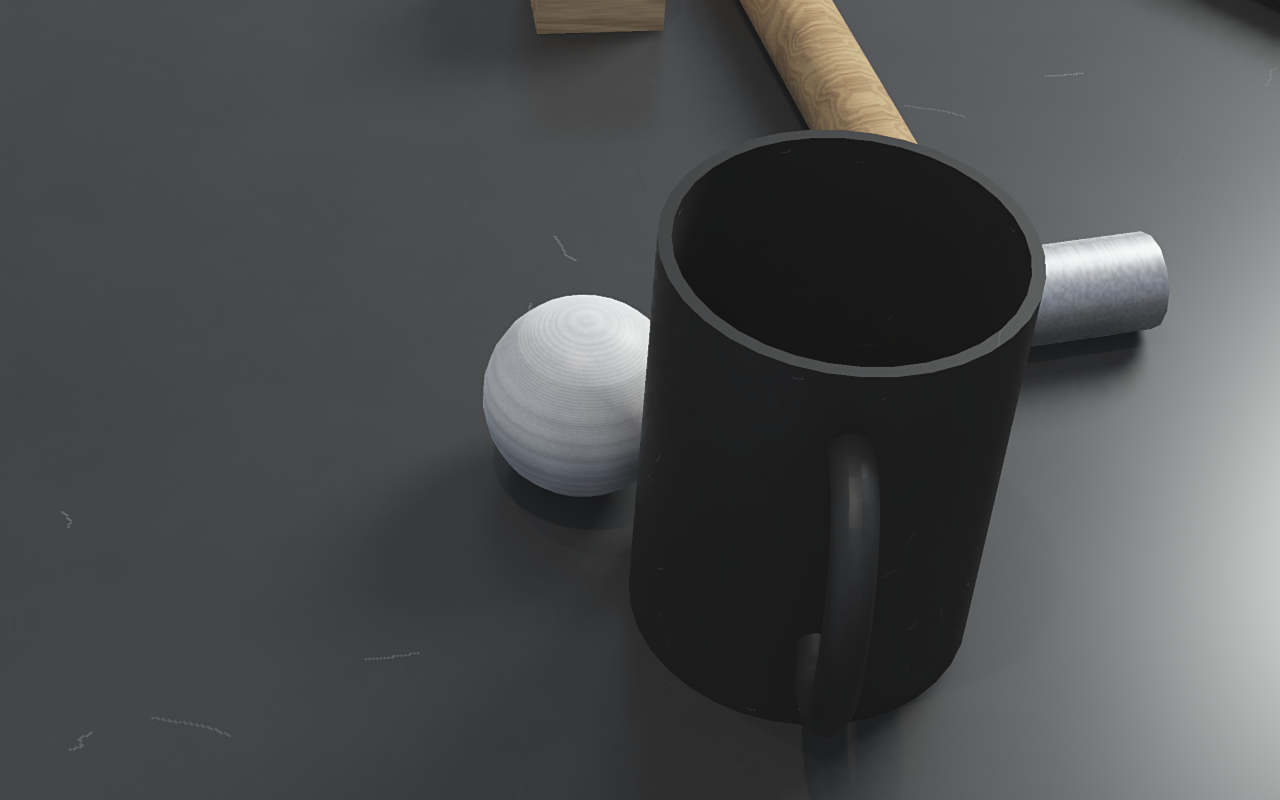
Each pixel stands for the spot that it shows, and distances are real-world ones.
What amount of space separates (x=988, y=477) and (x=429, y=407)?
16.5 centimetres

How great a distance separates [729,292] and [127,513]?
0.158 meters

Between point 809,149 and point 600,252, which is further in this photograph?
point 600,252

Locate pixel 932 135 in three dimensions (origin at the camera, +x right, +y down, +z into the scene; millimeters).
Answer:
(89, -80, 703)

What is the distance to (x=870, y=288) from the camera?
544mm

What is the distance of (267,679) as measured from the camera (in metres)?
0.533

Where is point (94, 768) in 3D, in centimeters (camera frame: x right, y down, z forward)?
(-12.0, 8.1, 51.2)

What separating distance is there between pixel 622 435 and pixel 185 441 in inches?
4.59

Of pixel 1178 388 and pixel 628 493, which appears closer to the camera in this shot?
pixel 628 493

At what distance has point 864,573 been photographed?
454mm

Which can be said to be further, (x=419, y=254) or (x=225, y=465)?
(x=419, y=254)

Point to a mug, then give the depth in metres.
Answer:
[819,432], 0.470 metres

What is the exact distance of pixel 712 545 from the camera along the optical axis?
0.505 metres

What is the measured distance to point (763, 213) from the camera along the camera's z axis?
20.76 inches

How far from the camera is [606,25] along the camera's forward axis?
73.1 centimetres

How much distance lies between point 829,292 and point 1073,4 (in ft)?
0.843

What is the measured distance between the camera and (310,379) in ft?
1.994

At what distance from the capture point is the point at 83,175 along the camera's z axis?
0.665 m
